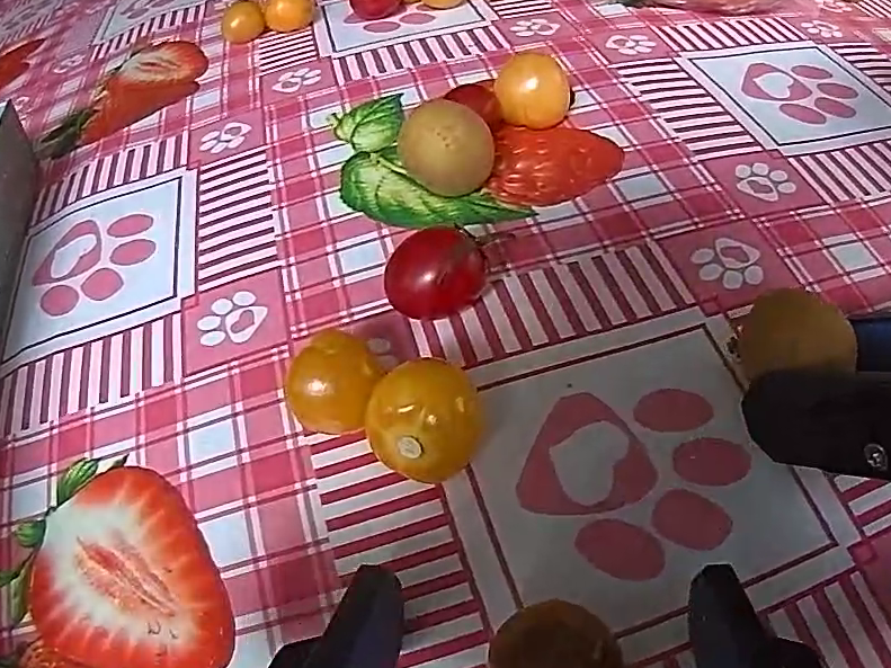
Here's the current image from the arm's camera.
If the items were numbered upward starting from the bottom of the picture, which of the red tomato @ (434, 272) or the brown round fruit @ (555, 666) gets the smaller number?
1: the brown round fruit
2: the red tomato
1
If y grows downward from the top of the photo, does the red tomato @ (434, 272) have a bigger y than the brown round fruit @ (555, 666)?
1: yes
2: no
2
